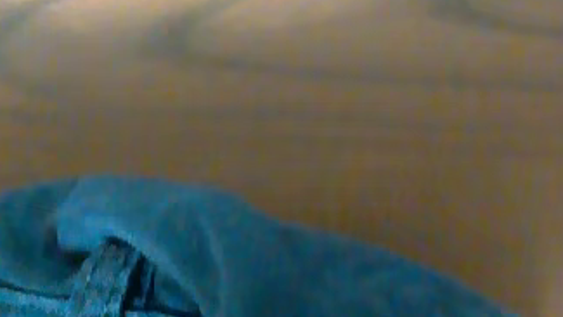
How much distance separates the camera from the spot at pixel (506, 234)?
23.0 centimetres
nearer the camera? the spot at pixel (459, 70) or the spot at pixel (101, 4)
the spot at pixel (459, 70)
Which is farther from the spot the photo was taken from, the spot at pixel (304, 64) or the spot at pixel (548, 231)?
the spot at pixel (304, 64)
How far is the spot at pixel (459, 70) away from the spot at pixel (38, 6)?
22.2 centimetres
